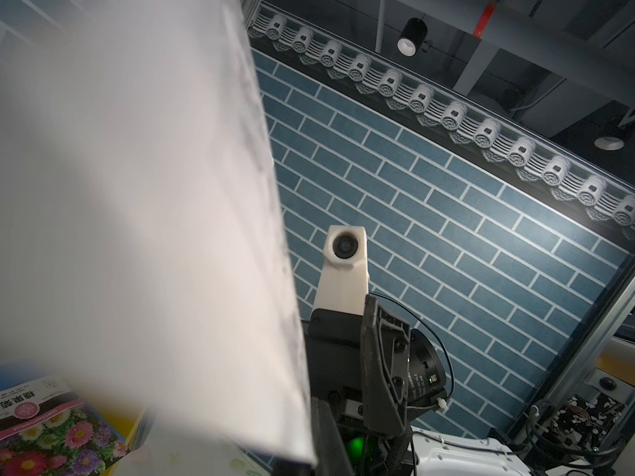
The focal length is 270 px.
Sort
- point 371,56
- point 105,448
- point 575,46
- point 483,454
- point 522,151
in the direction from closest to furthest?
point 483,454, point 105,448, point 522,151, point 371,56, point 575,46

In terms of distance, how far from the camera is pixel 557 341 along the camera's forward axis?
596 millimetres

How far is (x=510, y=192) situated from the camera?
0.611m

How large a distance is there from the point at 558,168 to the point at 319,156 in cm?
52.0

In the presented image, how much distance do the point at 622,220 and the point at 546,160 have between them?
7.45 inches

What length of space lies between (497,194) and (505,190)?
1.7 centimetres

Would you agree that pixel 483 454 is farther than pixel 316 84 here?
No

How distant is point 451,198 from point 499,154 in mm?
128

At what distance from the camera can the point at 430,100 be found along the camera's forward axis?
0.636 meters

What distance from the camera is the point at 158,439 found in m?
0.537

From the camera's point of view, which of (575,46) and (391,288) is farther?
(575,46)

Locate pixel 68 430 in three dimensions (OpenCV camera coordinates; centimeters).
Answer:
(-33.8, 24.4, 33.5)

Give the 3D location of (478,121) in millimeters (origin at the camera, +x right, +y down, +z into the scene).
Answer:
(356, -240, 620)

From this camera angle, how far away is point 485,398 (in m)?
0.613

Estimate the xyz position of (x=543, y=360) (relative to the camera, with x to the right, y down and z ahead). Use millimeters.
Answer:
(506, 258, 599)

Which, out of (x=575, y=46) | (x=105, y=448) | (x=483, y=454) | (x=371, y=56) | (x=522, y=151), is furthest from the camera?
(x=575, y=46)

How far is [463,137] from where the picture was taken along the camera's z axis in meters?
0.624

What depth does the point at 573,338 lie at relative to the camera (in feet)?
1.928

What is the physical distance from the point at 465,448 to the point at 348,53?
0.751 meters

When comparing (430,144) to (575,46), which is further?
(575,46)

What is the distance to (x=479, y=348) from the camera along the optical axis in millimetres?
616

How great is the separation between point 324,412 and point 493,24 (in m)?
2.357

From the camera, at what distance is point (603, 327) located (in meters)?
0.555
